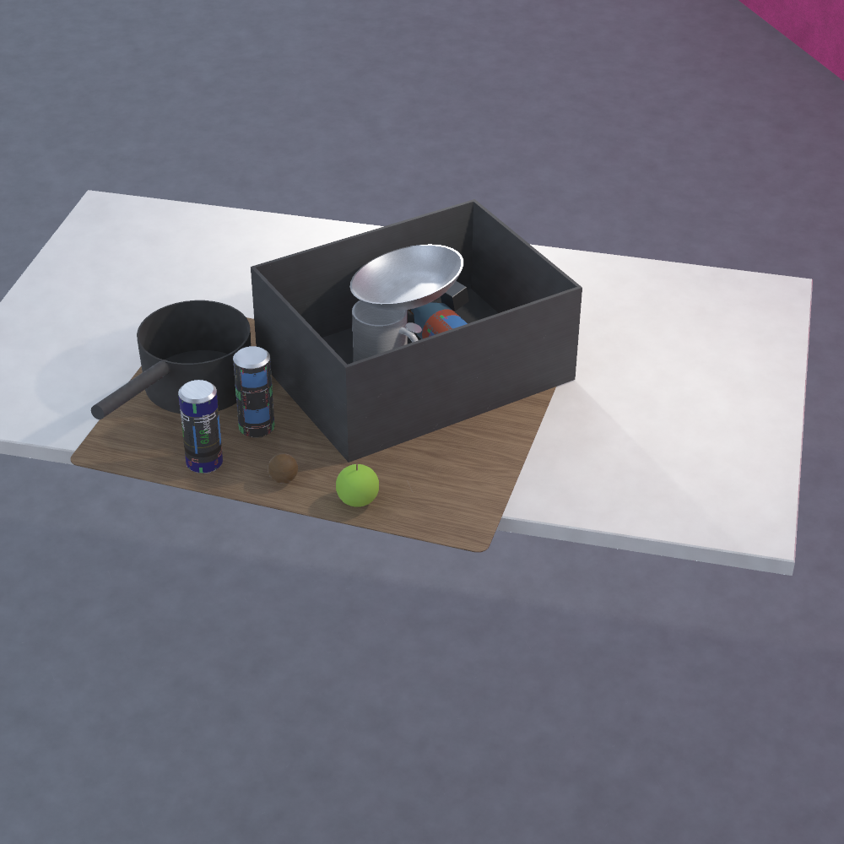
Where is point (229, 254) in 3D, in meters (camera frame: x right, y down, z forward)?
(-0.331, -0.289, 2.768)

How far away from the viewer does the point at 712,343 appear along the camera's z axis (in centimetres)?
256.4

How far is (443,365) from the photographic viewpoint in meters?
2.315

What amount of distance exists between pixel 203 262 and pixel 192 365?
0.441 meters

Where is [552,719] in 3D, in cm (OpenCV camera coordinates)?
(24.2, 55.3, 298.0)

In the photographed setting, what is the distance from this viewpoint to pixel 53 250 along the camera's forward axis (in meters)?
2.776

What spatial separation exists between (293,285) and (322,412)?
240mm

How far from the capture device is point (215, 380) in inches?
93.63

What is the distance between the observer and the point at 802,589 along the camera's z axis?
3.256m

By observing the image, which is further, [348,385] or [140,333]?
[140,333]

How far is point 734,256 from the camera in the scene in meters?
4.255

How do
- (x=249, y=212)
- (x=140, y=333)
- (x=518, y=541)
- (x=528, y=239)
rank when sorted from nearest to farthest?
1. (x=140, y=333)
2. (x=249, y=212)
3. (x=518, y=541)
4. (x=528, y=239)

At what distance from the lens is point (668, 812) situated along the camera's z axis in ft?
9.228

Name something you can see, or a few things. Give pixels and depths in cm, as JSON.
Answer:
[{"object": "can", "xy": [201, 426], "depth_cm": 224.3}, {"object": "cube", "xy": [456, 296], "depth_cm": 250.7}]

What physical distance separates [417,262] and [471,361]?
0.812 feet

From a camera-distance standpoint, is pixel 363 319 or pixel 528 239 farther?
pixel 528 239

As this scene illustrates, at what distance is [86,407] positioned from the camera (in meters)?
2.425

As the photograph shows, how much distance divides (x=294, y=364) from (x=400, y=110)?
2.660m
